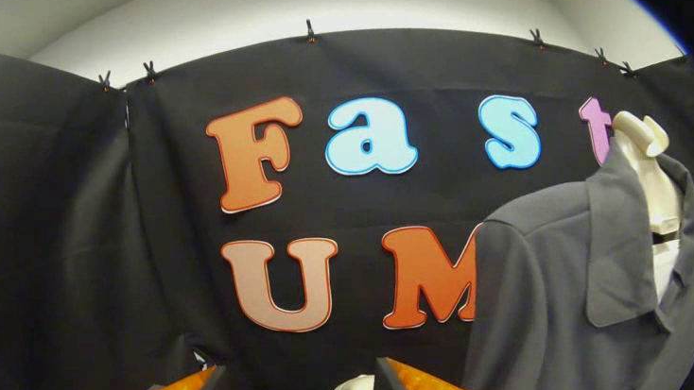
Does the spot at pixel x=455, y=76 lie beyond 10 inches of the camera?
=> Yes
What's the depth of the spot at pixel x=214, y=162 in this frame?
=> 33.9 inches
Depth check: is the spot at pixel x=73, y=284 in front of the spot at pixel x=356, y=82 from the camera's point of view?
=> Yes
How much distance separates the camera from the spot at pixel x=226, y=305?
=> 34.8 inches
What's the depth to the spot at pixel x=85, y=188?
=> 23.7 inches
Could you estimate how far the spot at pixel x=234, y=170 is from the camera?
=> 34.1 inches
